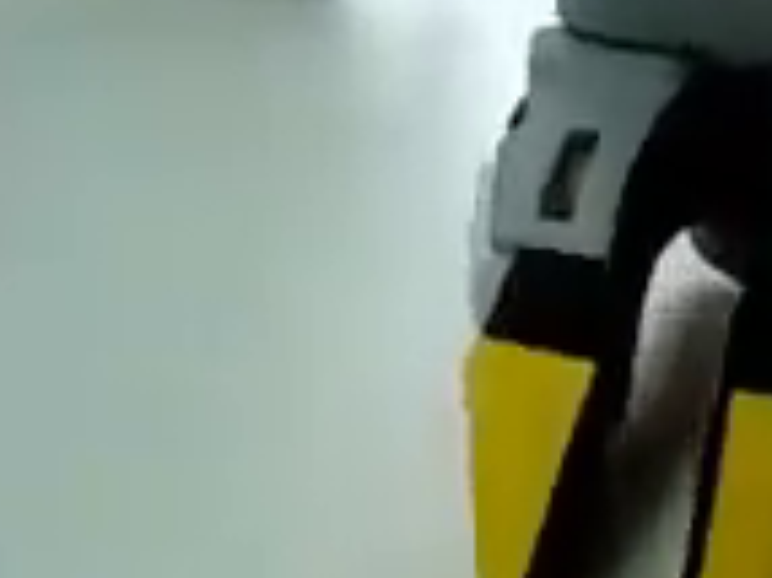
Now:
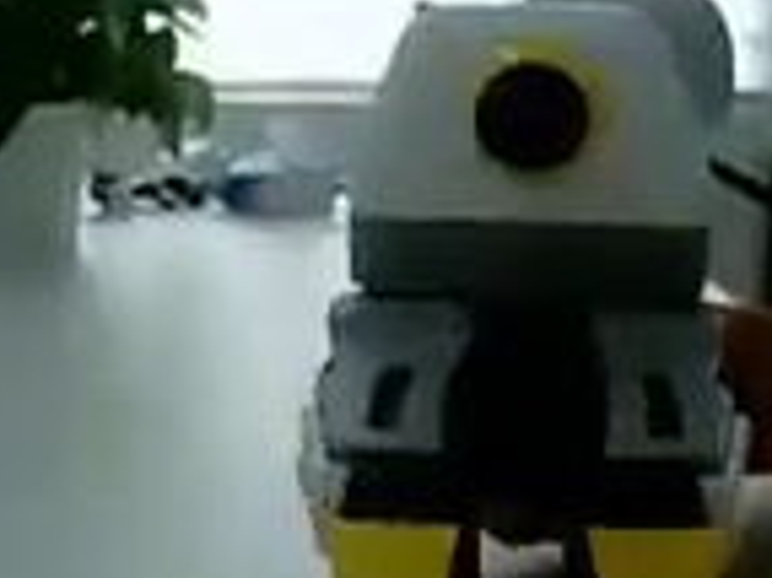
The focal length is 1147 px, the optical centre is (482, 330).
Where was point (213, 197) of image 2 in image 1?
out of view
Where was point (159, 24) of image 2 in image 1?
out of view
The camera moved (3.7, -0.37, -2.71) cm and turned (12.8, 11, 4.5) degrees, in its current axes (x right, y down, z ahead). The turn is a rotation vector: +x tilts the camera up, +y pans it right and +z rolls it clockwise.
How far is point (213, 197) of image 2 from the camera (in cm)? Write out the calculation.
Match in image 1: out of view, so can't triangulate
Estimated depth ≈ 138.1 cm
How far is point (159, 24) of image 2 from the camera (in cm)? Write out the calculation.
Match in image 1: out of view, so can't triangulate
Estimated depth ≈ 93.2 cm
